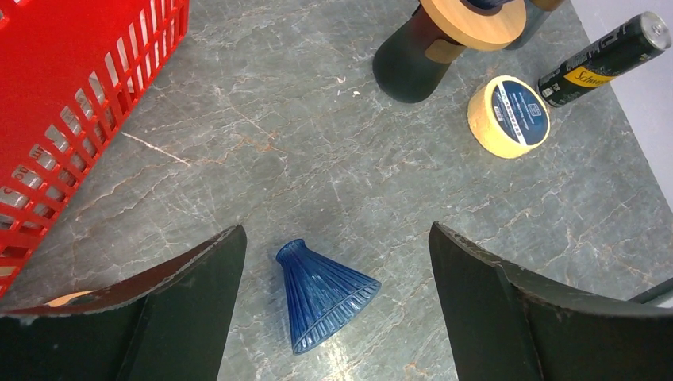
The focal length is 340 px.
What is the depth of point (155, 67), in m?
0.32
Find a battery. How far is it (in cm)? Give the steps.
Position in the image: (605, 58)
Endpoints: (593, 42), (613, 79)
Size in pixels = sqrt((613 - 593)^2 + (79 - 42)^2) = 42 px
True size ≈ 5.4 cm
Depth = focal length * true size / size in pixels = 340 * 5.4 / 42 = 43.7 cm
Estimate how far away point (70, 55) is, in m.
0.20
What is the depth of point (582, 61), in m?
0.46
